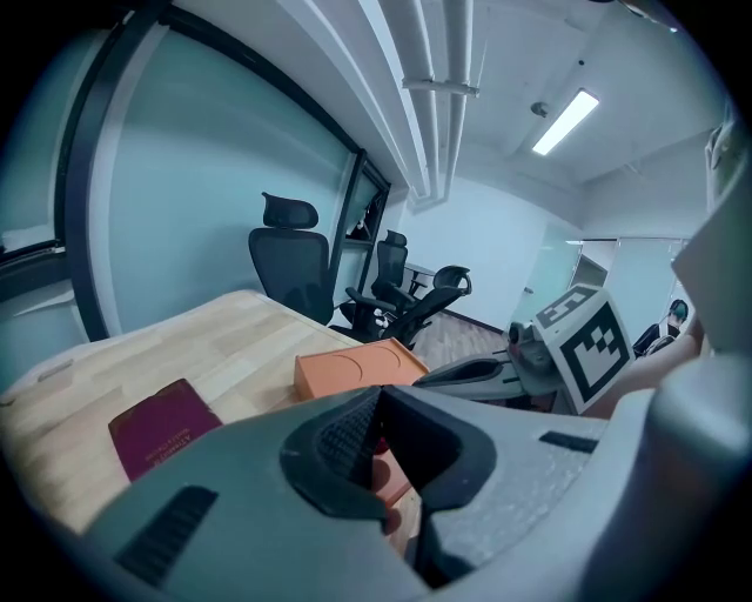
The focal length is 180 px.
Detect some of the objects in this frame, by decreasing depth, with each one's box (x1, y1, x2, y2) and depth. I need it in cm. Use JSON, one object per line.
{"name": "black office chair", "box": [340, 230, 416, 323], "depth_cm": 221.2}
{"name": "black office chair", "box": [331, 287, 465, 349], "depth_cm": 117.3}
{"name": "black office chair", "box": [248, 193, 334, 325], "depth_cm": 77.9}
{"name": "orange box", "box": [294, 339, 429, 401], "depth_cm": 37.8}

